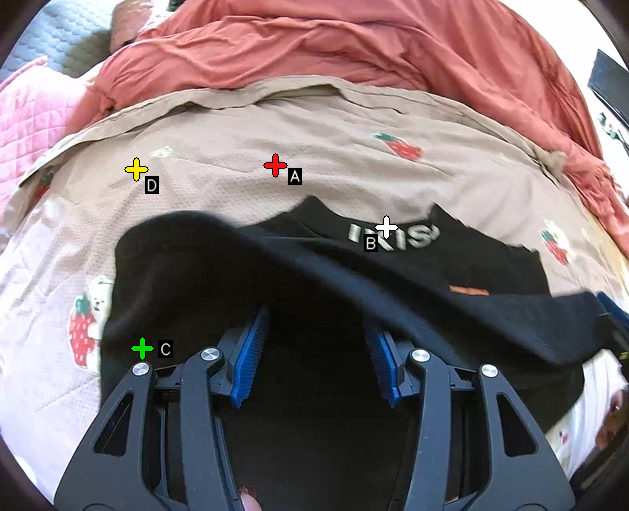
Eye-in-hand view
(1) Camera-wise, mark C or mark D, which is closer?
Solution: Mark C, I think.
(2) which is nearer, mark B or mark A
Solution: It looks like mark B is nearer.
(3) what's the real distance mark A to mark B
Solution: Somewhere around 5.0 inches.
